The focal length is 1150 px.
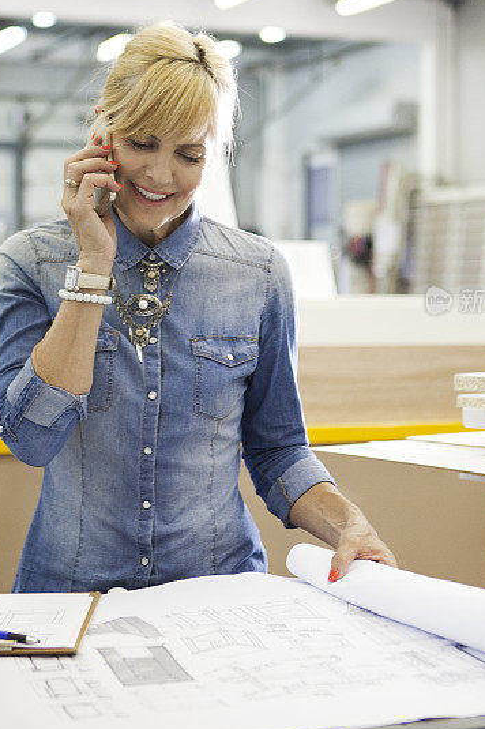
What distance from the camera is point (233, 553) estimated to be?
1.56 metres

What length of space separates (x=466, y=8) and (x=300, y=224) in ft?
12.7

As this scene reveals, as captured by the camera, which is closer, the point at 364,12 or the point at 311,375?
the point at 311,375

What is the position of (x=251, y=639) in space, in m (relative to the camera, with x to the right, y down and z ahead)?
(0.01, 0.24, 1.00)

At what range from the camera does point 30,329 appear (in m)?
1.48

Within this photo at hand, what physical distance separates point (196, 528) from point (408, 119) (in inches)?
425

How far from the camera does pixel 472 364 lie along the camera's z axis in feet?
9.34

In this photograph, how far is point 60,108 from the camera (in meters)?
14.1

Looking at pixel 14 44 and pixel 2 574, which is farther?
pixel 14 44

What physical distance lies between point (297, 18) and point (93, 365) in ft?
33.7

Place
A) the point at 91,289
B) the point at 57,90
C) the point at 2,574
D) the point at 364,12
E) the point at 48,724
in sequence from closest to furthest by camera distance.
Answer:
1. the point at 48,724
2. the point at 91,289
3. the point at 2,574
4. the point at 364,12
5. the point at 57,90

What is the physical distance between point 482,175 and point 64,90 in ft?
18.7

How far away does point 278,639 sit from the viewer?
3.30 feet

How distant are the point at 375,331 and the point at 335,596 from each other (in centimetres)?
164

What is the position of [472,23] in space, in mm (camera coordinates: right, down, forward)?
(2270, -3367, 11123)

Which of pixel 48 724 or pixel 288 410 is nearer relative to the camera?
pixel 48 724

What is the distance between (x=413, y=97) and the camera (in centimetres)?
1208

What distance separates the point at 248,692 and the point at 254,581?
38 centimetres

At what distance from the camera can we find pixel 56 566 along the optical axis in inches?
59.9

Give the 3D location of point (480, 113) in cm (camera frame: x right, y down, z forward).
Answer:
(232, -245, 1103)

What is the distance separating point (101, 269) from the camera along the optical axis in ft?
4.53

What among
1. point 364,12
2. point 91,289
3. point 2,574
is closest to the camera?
point 91,289

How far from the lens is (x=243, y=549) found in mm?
1574
